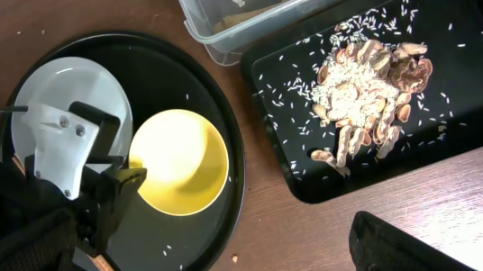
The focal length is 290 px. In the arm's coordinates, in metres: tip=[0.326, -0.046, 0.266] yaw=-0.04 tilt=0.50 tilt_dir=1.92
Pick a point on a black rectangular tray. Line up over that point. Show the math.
Black rectangular tray: pixel (280, 60)
Where the gripper would land: (256, 153)
Gap right in the picture ≈ 0.029 m
Gap up in the picture ≈ 0.113 m
Picture right, in the arm's axes = (cos(yaw), sin(yaw)) = (cos(-0.04), sin(-0.04)) = (0.999, -0.040)
Picture up, in the arm's axes = (-sin(yaw), cos(yaw)) = (0.040, 0.999)
Move = gap right · picture right + gap up · picture up = 0.029 · (0.999, -0.040) + 0.113 · (0.040, 0.999) = (0.033, 0.112) m
Goal = tip + move = (0.326, -0.046) + (0.033, 0.112) = (0.359, 0.066) m
Distance to move = √(0.033² + 0.112²) = 0.117 m
Lined up already (within 0.02 m)? 0.117 ≥ 0.02, so no
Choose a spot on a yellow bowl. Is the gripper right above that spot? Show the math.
Yellow bowl: pixel (178, 146)
Where the gripper would land: (256, 153)
Gap right in the picture ≈ -0.095 m
Gap up in the picture ≈ 0.008 m
Picture right, in the arm's axes = (cos(yaw), sin(yaw)) = (cos(-0.04), sin(-0.04)) = (0.999, -0.040)
Picture up, in the arm's axes = (-sin(yaw), cos(yaw)) = (0.040, 0.999)
Move = gap right · picture right + gap up · picture up = -0.095 · (0.999, -0.040) + 0.008 · (0.040, 0.999) = (-0.095, 0.012) m
Goal = tip + move = (0.326, -0.046) + (-0.095, 0.012) = (0.231, -0.034) m
Distance to move = √((-0.095)² + 0.012²) = 0.096 m
Lined up (within 0.02 m)? 0.096 ≥ 0.02, so no
